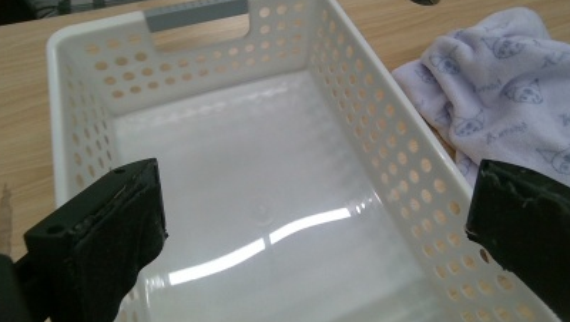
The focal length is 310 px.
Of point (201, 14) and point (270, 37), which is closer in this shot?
point (201, 14)

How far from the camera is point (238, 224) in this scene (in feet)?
0.776

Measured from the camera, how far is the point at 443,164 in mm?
180

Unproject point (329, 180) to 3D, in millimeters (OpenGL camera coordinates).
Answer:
(38, -16, -259)

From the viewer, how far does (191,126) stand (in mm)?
276

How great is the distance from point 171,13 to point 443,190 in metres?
0.223

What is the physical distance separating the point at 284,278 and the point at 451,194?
12.3cm

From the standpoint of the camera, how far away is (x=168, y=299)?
8.20 inches

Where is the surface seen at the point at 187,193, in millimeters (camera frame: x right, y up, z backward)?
(-78, -26, -246)

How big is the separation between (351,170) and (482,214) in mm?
183

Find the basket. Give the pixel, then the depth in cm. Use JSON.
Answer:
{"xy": [381, 136], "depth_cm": 23.2}

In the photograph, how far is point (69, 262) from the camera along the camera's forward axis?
0.055 metres

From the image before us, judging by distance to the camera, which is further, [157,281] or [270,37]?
[270,37]

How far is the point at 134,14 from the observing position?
22.5 cm

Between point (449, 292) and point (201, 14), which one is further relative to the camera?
point (201, 14)

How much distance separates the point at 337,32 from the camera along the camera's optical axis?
0.811ft

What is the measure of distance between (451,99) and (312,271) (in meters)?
0.185

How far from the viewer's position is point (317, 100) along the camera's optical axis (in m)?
0.299
